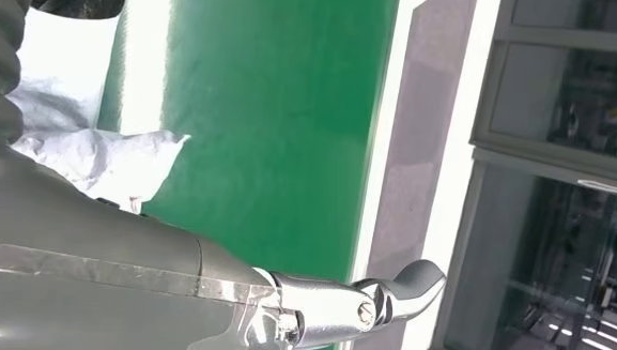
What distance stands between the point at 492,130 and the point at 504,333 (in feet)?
4.85

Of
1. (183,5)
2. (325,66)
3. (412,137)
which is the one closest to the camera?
(183,5)

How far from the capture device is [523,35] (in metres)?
3.13

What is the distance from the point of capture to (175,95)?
51.6 centimetres

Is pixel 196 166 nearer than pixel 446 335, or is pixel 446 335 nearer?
pixel 196 166

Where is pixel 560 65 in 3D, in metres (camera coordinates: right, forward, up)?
(1.648, 3.041, 0.713)

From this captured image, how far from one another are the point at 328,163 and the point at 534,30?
9.559 ft

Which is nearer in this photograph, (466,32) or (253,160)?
(253,160)

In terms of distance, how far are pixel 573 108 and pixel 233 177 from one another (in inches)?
118.94

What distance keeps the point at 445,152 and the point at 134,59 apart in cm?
292.6

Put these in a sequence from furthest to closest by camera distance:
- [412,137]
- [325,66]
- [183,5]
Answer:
[412,137] → [325,66] → [183,5]

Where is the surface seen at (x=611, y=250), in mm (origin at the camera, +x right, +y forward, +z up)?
(1880, 2868, -472)

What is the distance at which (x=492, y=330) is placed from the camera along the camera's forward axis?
11.328 feet

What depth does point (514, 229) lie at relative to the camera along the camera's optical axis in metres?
3.26

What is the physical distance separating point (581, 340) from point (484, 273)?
739mm

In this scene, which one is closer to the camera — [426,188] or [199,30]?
[199,30]

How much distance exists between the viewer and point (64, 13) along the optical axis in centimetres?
30.6

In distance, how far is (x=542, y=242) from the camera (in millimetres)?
3152

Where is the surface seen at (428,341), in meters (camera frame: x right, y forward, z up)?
(0.952, 3.744, -1.325)

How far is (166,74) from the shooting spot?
50.1cm

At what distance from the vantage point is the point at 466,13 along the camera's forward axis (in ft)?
9.48

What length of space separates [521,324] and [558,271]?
19.45 inches

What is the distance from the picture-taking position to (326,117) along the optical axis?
0.71 meters
